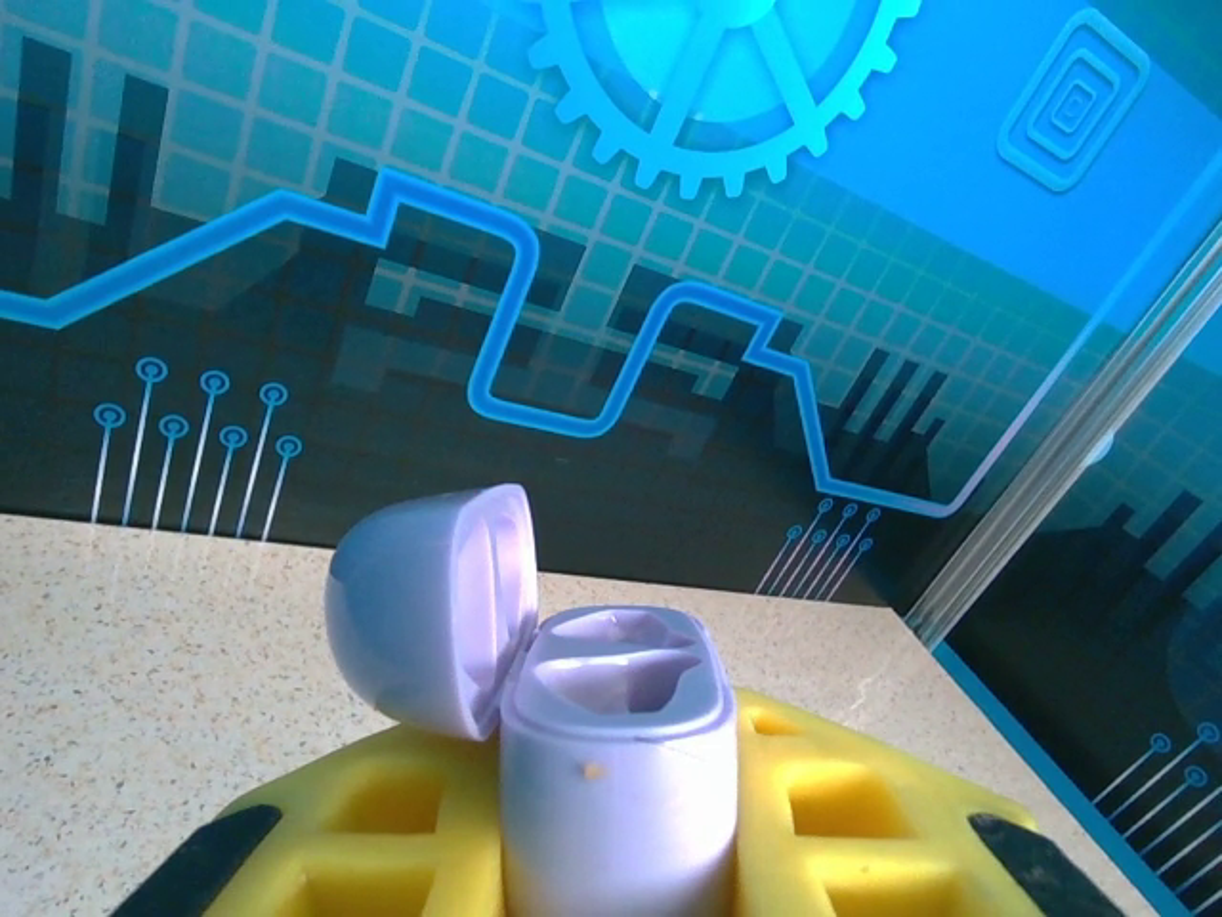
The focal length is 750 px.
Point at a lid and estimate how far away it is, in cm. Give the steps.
Pixel: (434, 577)
Edge pixels: (424, 500), (442, 732)
Size in the image = sqrt((442 - 424)^2 + (732 - 500)^2) = 233 px
Real size ≈ 2.1 cm
Depth = focal length * real size / size in the image = 750 * 2.1 / 233 = 6.8 cm
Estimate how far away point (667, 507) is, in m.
0.700
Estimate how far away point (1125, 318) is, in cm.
77.5
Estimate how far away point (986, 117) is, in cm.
58.5
